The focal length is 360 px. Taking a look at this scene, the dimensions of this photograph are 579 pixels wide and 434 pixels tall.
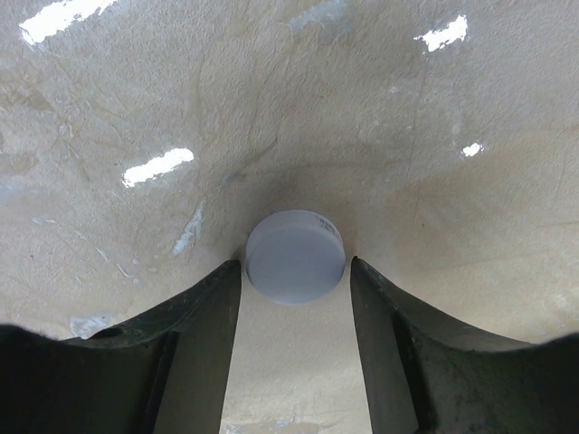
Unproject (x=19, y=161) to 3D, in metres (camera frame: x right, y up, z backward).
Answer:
(-0.098, 0.022, -0.124)

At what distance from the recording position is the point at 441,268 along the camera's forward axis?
0.159 metres

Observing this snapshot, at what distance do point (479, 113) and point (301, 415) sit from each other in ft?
0.598

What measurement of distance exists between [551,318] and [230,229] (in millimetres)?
167

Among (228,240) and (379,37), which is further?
(228,240)

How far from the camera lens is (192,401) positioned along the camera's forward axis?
8.3 cm

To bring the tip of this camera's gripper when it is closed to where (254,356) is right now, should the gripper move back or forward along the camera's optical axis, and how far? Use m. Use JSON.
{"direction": "forward", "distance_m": 0.030}

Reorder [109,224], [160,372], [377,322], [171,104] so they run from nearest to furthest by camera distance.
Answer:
[160,372]
[377,322]
[171,104]
[109,224]

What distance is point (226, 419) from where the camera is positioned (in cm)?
20.4

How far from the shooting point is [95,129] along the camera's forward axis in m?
0.120

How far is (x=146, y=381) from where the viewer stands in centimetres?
5.9

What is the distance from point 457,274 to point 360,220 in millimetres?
56

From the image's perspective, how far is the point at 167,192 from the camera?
133 millimetres

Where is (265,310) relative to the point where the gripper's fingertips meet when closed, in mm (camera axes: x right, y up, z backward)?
(-13, -23, -15)

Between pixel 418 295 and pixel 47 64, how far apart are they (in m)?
0.168

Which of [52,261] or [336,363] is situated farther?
[336,363]

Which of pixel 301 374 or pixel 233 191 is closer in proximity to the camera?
pixel 233 191

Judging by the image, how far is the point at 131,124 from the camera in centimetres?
12.0

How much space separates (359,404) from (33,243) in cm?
18.3

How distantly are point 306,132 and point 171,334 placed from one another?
0.082m

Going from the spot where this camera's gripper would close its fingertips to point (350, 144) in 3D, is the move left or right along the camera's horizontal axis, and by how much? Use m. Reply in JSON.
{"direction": "right", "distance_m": 0.021}

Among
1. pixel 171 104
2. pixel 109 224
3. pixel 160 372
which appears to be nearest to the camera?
pixel 160 372

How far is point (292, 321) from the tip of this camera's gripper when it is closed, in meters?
0.035

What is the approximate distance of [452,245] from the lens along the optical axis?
15.3 cm

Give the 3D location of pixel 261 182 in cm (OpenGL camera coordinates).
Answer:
(-1.3, 1.5, -13.4)

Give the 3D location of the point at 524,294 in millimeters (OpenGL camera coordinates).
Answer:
(110, -35, -170)

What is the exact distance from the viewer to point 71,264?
0.146 m
